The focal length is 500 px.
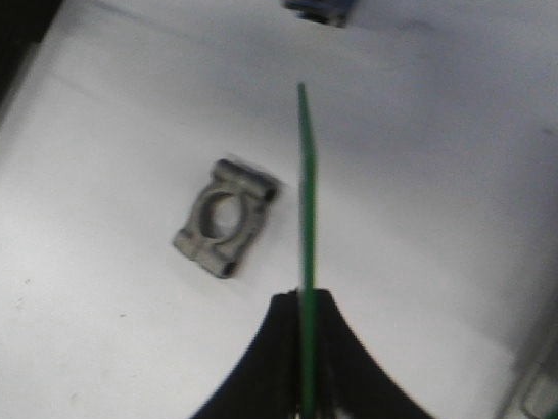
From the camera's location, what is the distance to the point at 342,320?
3.86 inches

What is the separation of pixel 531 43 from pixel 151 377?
241 millimetres

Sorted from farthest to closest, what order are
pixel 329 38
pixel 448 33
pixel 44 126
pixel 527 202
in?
pixel 44 126 > pixel 329 38 > pixel 448 33 > pixel 527 202

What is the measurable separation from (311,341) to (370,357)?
13 mm

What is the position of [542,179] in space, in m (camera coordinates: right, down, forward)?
(0.102, -0.012, 0.194)

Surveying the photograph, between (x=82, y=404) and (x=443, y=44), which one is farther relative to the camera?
(x=82, y=404)

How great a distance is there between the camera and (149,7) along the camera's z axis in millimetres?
335

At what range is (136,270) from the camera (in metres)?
0.29

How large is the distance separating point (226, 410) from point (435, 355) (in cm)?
15.0

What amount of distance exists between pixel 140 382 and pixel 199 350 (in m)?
0.04

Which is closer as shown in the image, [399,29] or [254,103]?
[399,29]

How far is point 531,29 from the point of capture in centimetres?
20.7

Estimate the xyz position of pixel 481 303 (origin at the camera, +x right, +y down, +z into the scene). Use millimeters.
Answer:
(79, 36, 196)

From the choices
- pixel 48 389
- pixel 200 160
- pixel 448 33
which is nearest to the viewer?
pixel 448 33

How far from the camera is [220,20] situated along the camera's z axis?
29.9cm

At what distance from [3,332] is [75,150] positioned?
128 mm

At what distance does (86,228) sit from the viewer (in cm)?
32.1

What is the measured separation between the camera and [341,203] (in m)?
0.23

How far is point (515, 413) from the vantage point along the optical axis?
0.18 m

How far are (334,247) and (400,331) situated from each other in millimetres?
47

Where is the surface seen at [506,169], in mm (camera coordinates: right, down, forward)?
(92, -16, 201)

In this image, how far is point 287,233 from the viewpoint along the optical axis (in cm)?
24.6
